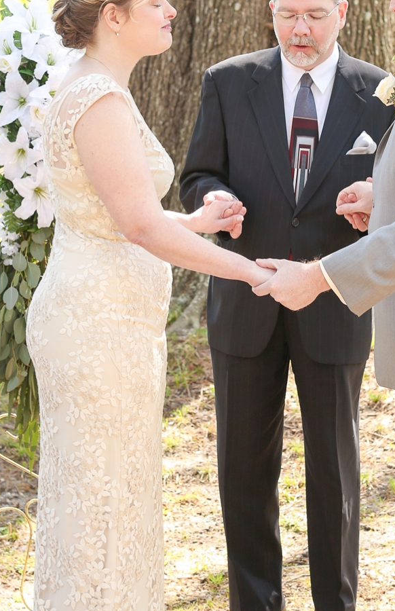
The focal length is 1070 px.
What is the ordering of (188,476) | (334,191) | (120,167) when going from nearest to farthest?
1. (120,167)
2. (334,191)
3. (188,476)

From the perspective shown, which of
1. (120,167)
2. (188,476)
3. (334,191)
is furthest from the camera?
(188,476)

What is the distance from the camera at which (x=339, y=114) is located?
3.44 metres

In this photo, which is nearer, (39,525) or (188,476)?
(39,525)

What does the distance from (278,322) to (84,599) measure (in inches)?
41.4

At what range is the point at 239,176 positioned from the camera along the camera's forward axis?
3515mm

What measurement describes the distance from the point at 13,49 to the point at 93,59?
35.1 inches

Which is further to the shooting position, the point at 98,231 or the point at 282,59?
the point at 282,59

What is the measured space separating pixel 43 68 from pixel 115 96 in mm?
951

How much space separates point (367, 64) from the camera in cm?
350

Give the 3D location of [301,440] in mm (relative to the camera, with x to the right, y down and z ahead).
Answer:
(539, 701, 5621)

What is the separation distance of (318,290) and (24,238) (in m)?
1.48

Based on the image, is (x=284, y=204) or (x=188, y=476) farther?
(x=188, y=476)

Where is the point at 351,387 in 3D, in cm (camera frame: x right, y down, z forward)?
(50, 27, 350)

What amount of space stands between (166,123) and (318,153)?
2.64 m

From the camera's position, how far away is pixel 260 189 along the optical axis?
11.4ft

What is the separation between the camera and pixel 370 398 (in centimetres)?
590

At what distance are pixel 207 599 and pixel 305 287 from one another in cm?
186

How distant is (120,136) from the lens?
2.77 meters

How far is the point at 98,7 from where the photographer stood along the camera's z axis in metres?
2.85

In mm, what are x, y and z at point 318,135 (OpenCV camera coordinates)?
(396, -557, 3475)

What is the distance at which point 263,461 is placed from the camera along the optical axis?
364cm

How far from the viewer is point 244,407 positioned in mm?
3570
